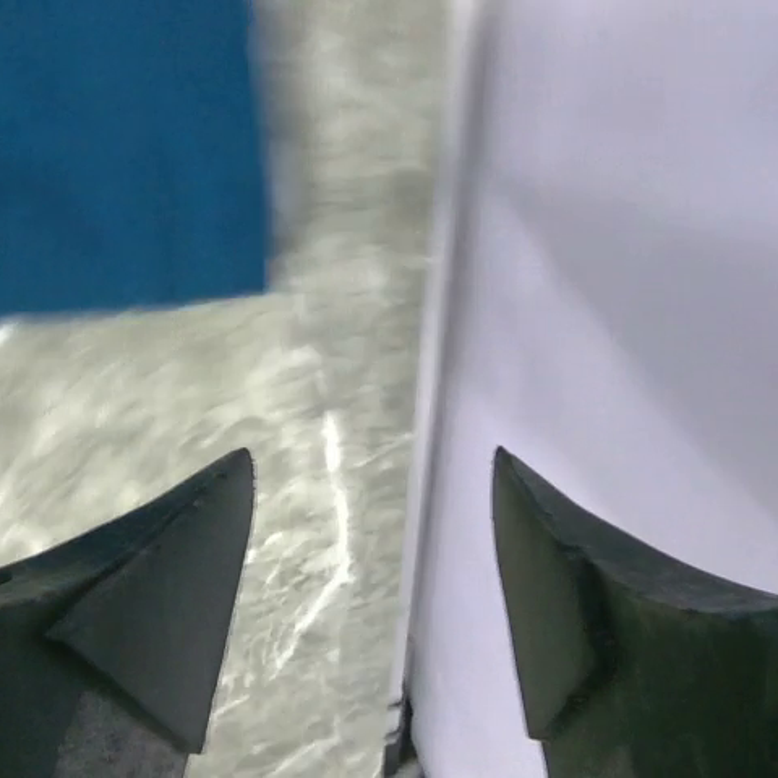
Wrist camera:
- Operator check: the blue cloth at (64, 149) left or right of TCP? Format: JSON
- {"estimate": "left"}
- For this image, determine the depth of the blue cloth. Measure in cm. Format: JSON
- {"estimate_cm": 16.7}
